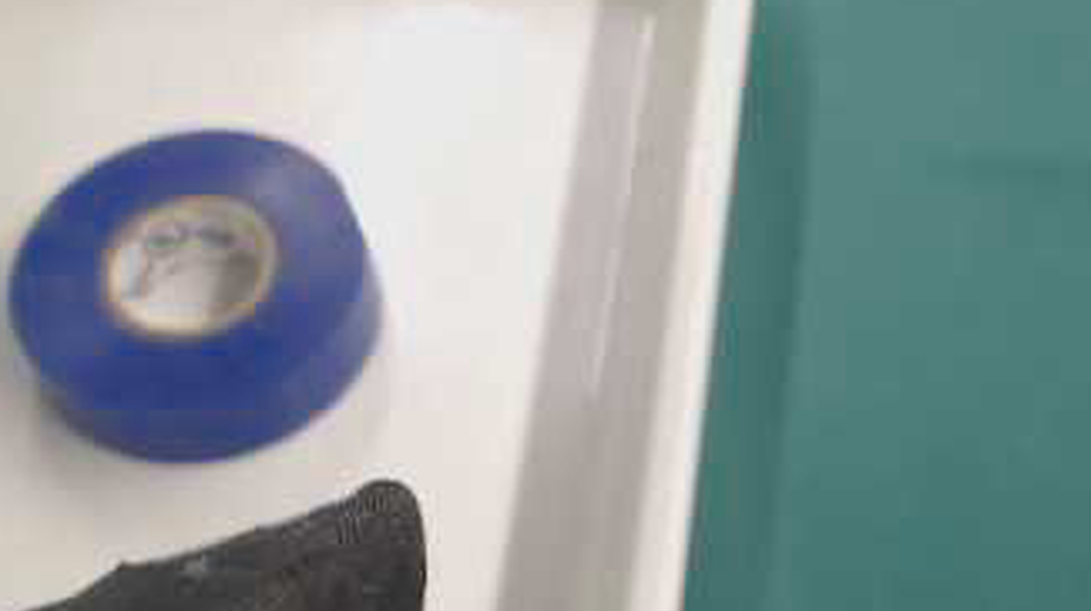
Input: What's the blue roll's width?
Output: 7.3 cm
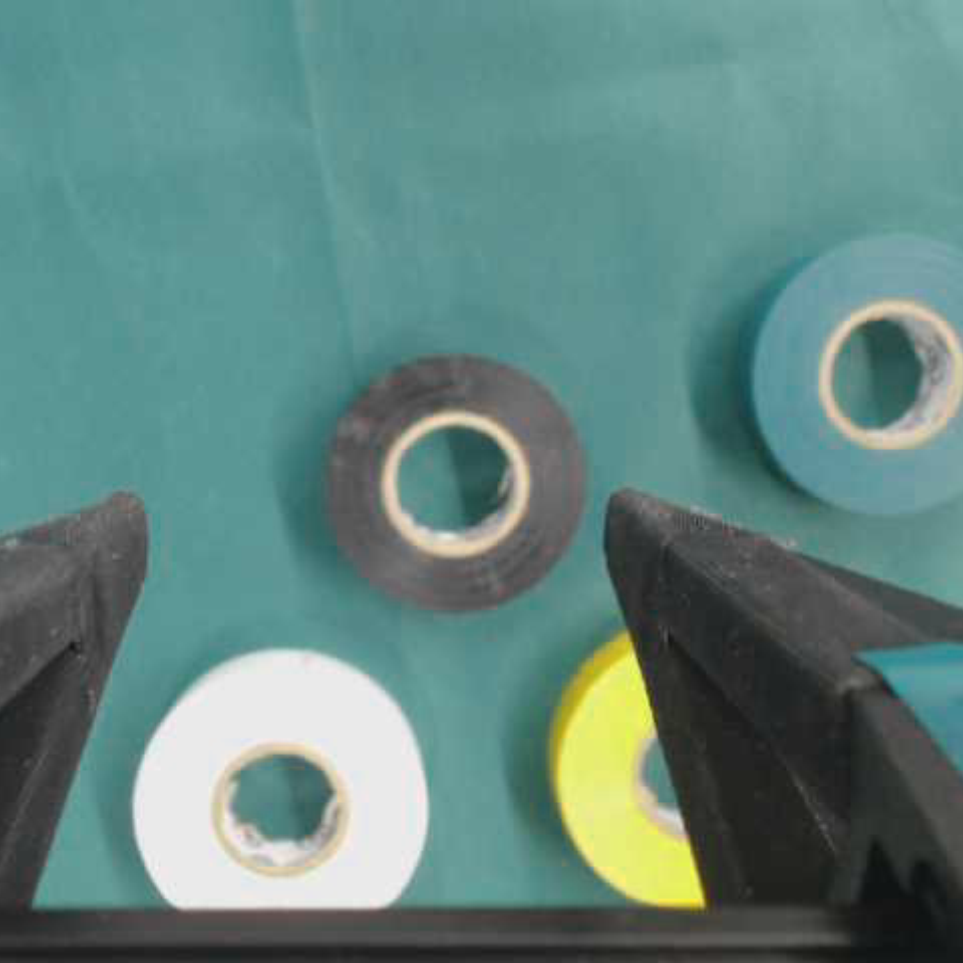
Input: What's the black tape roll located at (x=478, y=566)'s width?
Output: 6.6 cm
